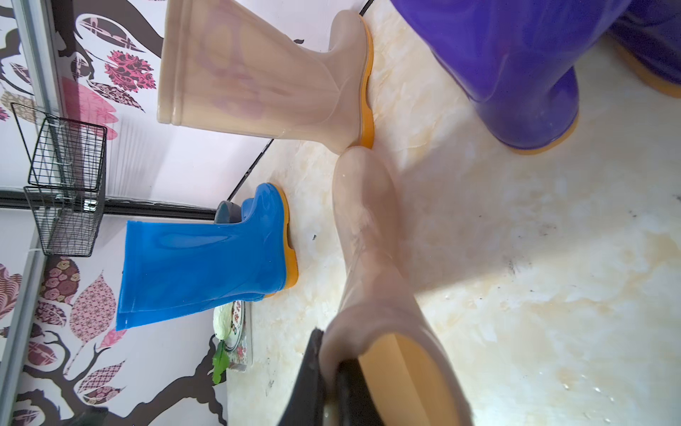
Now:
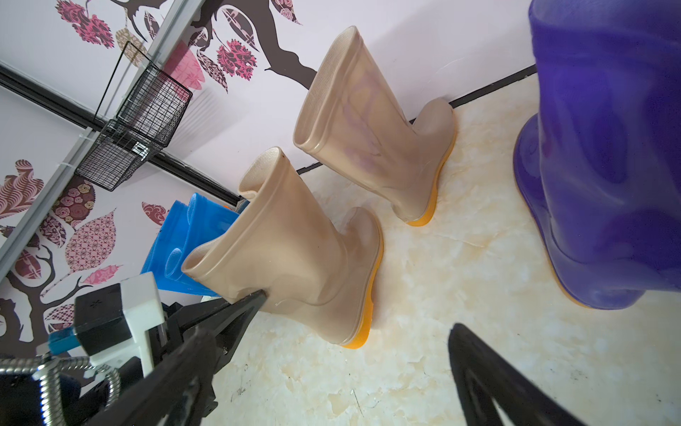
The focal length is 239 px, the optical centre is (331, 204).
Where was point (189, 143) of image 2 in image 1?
[144, 180]
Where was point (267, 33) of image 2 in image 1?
[138, 27]
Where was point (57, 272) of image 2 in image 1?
[71, 348]
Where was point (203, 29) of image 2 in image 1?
[77, 54]
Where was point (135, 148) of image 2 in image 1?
[86, 206]
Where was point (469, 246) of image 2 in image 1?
[413, 150]
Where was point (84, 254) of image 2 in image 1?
[90, 322]
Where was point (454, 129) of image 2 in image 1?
[367, 36]
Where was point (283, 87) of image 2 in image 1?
hidden
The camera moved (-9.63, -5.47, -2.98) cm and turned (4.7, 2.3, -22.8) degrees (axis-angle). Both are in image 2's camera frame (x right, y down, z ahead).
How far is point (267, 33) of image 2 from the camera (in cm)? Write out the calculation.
In image 1: (138, 27)
Lens distortion: small, but non-square pixels can throw off triangulation
Depth ~ 45.6 cm
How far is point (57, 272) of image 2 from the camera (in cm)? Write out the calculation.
In image 1: (71, 348)
Lens distortion: small, but non-square pixels can throw off triangulation
Depth ~ 58.0 cm
